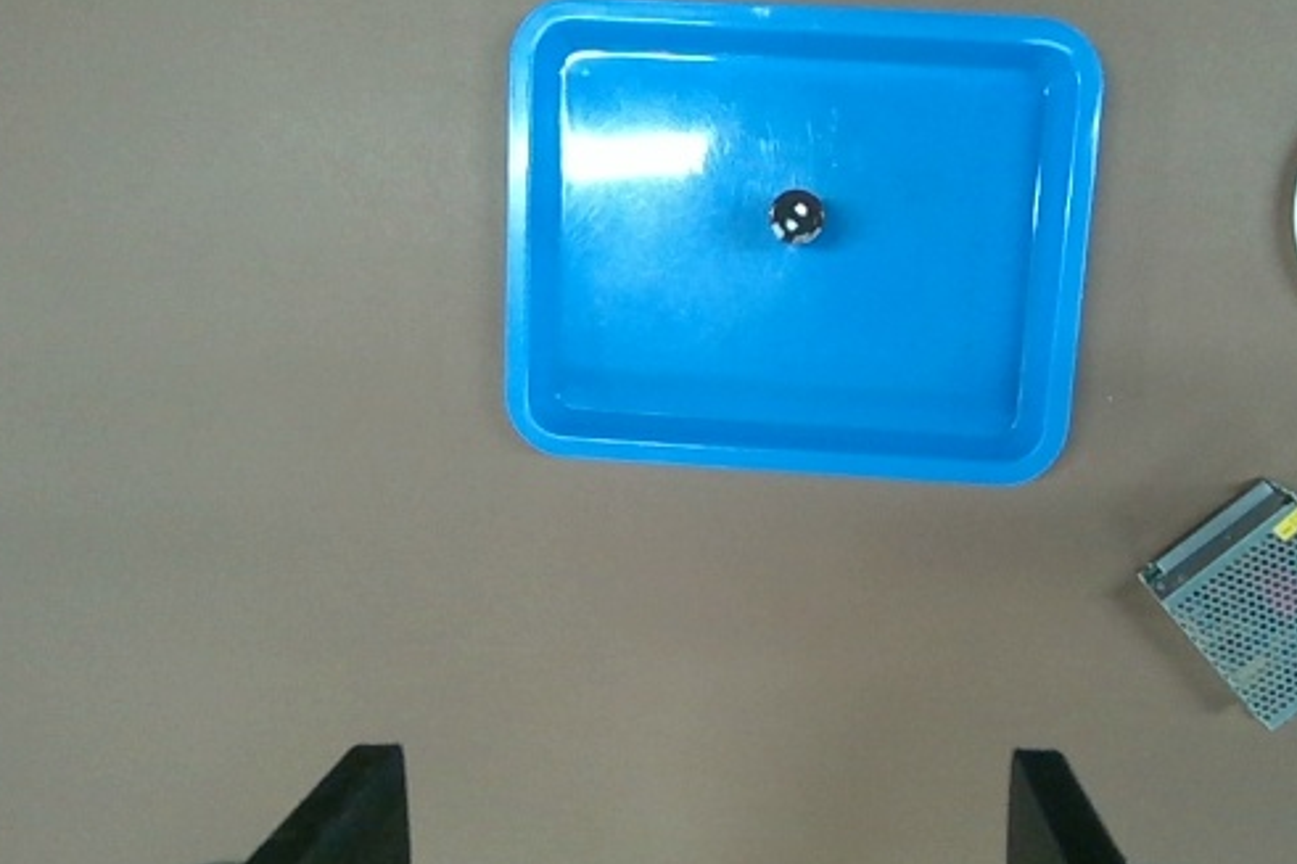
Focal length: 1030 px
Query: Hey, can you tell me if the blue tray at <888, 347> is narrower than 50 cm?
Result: Yep.
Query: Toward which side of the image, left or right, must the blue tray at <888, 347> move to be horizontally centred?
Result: Left.
